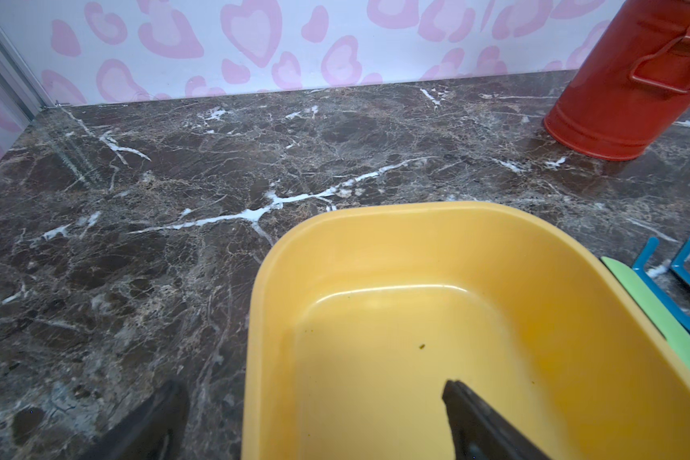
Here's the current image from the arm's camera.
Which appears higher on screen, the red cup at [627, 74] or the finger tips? the red cup at [627, 74]
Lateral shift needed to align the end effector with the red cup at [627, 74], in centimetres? 26.3 right
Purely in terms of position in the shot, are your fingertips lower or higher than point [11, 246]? lower
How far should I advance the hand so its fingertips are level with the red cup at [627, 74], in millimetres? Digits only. 198
